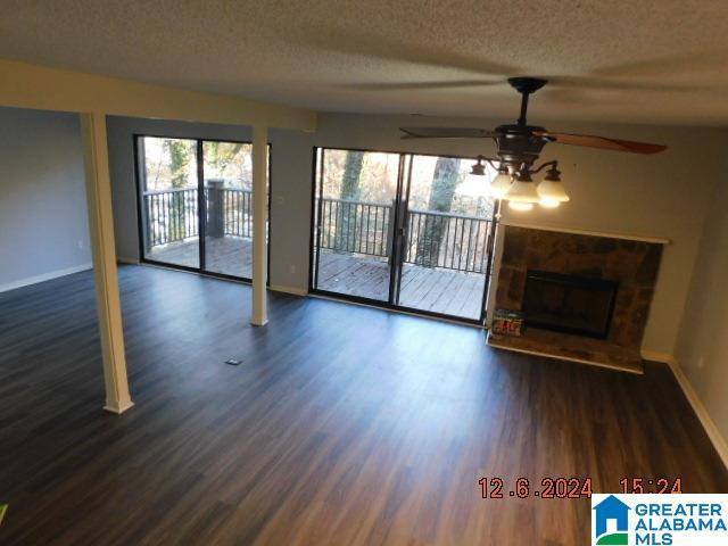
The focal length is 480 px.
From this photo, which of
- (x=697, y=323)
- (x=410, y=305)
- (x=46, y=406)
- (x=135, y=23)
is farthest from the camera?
(x=410, y=305)

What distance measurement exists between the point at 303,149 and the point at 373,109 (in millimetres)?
1511

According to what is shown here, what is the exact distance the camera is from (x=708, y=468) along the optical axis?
3195 mm

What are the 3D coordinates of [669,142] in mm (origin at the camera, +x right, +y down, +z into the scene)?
(2788, -1189, 4387)

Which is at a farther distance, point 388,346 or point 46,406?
point 388,346

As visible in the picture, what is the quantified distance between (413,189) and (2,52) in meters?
4.09

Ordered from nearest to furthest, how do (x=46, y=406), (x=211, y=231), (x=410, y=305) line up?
1. (x=46, y=406)
2. (x=410, y=305)
3. (x=211, y=231)

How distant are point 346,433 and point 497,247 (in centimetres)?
275

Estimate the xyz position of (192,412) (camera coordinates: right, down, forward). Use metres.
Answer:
(-1.24, 1.01, 3.49)

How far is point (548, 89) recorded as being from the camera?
2133 mm

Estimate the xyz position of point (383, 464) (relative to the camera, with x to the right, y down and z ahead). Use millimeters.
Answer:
(128, 1231, 3086)

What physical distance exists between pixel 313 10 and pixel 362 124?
4.41 meters

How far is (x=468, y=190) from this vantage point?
270 cm

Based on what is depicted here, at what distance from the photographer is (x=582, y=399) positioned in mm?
4020

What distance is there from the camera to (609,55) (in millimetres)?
1352

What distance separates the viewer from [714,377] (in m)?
3.69

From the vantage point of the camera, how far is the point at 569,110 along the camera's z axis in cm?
326

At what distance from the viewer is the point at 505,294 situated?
5180 mm

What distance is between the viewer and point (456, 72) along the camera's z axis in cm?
183

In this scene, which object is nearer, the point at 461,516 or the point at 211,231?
the point at 461,516

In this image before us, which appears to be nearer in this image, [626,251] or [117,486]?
[117,486]

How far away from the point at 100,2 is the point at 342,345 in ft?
12.8

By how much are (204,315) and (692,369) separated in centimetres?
477
